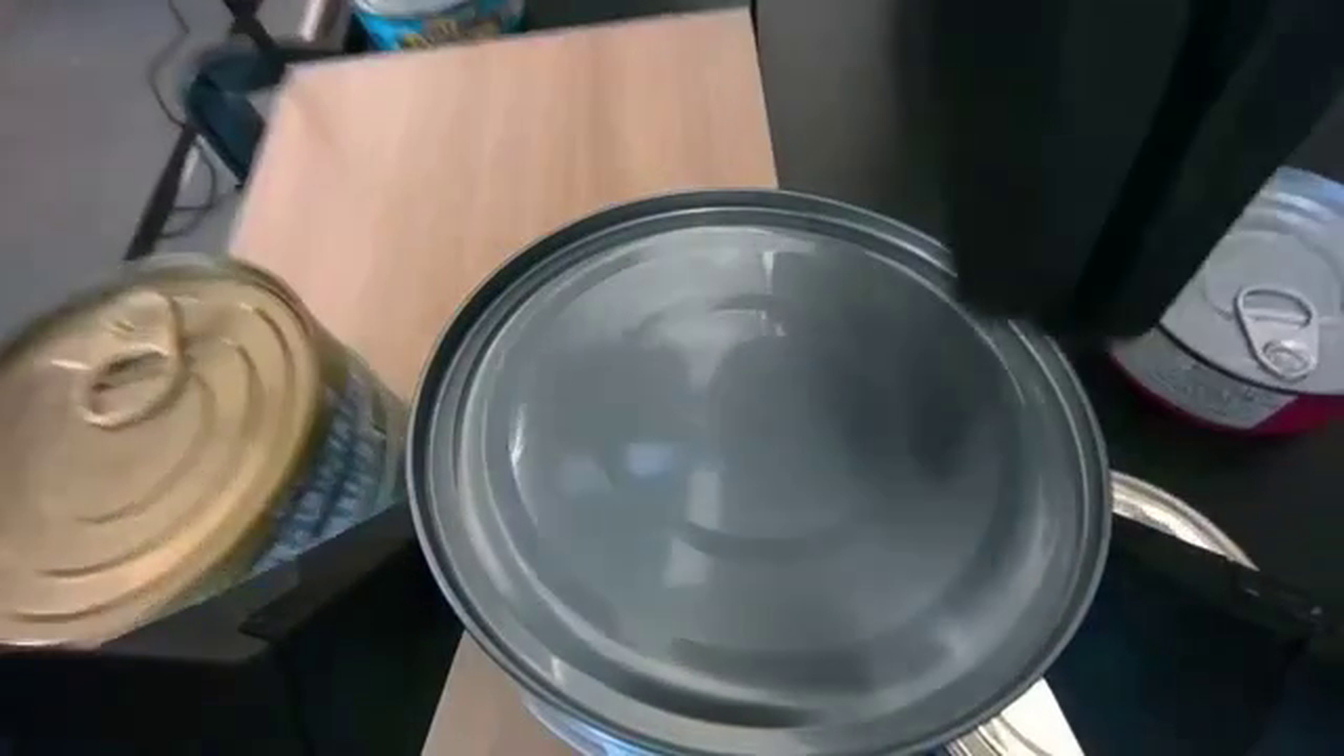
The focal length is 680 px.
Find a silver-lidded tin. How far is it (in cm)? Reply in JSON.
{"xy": [761, 463], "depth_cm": 8.6}
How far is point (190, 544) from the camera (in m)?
0.115
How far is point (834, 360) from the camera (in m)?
0.092
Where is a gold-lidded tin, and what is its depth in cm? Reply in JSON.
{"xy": [145, 454], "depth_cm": 12.3}
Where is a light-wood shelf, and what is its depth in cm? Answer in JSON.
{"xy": [526, 171], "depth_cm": 24.9}
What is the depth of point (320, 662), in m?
0.064
